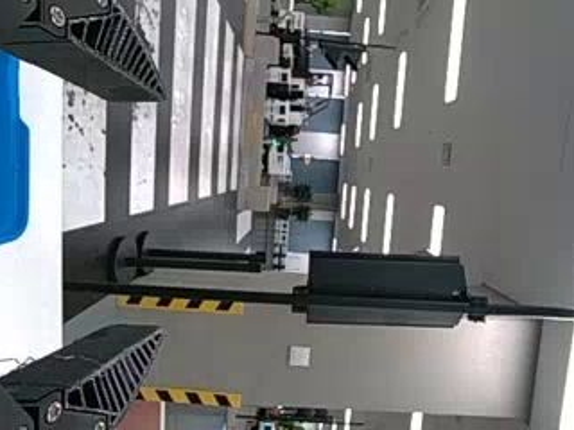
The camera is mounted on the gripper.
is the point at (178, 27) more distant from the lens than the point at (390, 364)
Yep.
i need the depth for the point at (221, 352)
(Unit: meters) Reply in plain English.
2.51 metres or so.
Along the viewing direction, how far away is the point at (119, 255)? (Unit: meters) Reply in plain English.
Looks like 2.45 metres.
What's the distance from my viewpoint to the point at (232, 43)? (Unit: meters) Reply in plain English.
5.48 metres.
